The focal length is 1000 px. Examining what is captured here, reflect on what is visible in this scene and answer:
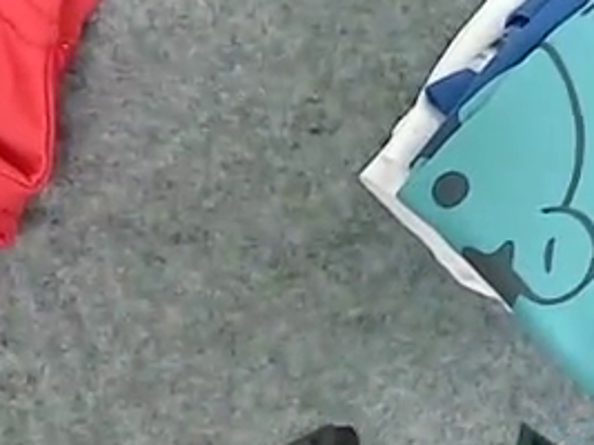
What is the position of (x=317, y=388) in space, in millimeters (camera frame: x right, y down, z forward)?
(6, 51, 307)

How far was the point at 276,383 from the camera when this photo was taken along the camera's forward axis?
30.5 centimetres

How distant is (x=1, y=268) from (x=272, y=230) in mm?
78

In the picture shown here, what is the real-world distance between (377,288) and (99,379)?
8.8 cm

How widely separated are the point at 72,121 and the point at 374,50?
96 millimetres

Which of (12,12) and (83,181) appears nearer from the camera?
(12,12)

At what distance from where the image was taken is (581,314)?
0.275 m

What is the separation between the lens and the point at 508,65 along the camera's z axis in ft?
0.976

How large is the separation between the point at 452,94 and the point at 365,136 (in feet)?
0.107

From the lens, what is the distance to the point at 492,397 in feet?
1.042

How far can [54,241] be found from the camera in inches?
11.81

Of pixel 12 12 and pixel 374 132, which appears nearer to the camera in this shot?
pixel 12 12

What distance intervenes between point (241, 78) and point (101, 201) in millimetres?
57

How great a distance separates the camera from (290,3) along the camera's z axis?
1.068ft

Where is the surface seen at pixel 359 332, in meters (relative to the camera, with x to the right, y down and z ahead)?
(0.019, 0.034, 0.313)

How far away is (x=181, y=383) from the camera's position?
0.299 metres

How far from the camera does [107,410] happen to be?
29.5 cm

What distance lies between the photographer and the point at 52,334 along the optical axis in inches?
11.64

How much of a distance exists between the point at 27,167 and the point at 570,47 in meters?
0.157

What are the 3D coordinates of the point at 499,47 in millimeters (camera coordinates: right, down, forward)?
(63, -54, 311)
